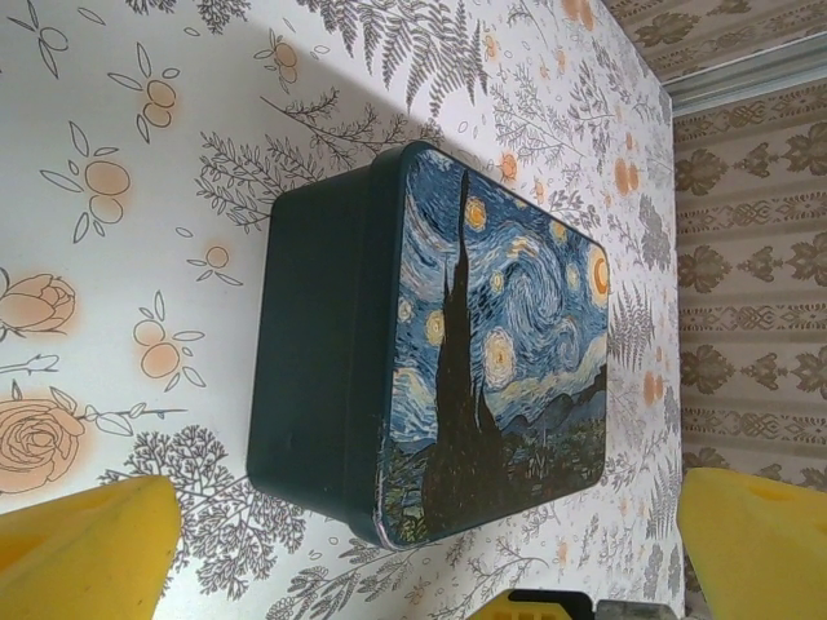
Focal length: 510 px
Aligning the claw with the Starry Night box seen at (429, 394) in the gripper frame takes 0.1in to the right and 0.9in down.
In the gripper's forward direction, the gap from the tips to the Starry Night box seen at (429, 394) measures 2.5in.
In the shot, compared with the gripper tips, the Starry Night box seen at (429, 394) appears higher.
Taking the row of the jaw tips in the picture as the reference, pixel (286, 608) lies below it.
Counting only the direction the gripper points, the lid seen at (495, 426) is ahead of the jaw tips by 3.2in.
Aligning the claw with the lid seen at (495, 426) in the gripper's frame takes 1.1in to the right and 2.0in down.
